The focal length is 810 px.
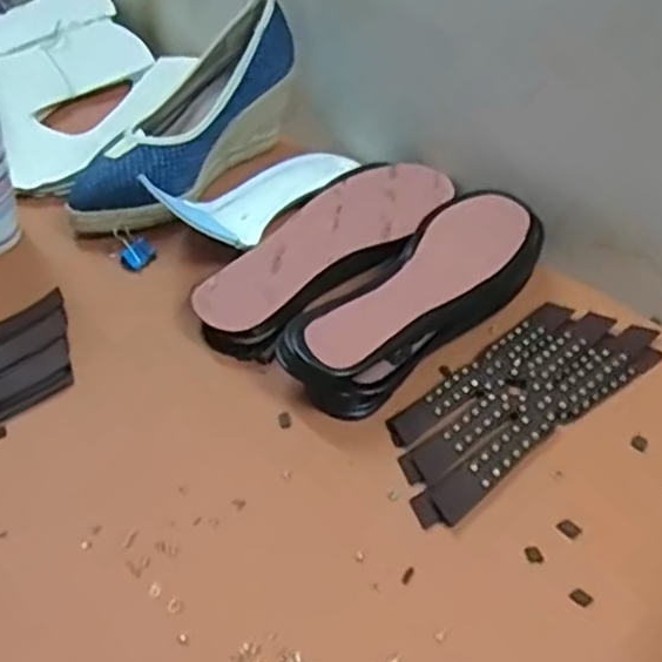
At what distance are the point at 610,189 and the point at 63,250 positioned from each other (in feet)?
1.307

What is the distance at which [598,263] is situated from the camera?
609 mm

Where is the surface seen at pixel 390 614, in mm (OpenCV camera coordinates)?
(29, 142, 417)

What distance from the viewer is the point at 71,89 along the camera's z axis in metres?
0.729

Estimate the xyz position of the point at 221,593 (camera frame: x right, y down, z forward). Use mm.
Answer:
(-56, 133, 415)

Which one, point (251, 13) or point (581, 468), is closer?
point (581, 468)

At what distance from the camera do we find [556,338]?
558 mm

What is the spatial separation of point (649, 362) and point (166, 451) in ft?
1.063

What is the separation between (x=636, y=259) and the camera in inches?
23.29

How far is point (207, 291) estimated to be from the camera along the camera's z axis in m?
0.543

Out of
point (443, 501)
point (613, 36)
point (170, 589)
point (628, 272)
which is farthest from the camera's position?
point (628, 272)

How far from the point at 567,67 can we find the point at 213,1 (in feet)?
1.566

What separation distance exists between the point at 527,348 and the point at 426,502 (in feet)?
0.465

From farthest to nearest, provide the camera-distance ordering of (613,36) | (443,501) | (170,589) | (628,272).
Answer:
(628,272)
(613,36)
(443,501)
(170,589)

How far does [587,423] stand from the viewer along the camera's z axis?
51.5 centimetres

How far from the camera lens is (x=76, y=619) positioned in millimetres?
401

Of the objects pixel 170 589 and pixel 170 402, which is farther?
pixel 170 402

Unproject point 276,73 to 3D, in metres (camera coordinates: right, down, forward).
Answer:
(-0.044, -0.208, 0.644)

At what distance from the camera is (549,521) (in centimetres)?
46.4

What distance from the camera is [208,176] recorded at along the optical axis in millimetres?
659

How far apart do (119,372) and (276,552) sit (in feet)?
0.510

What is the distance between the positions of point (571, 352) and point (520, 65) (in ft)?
0.652
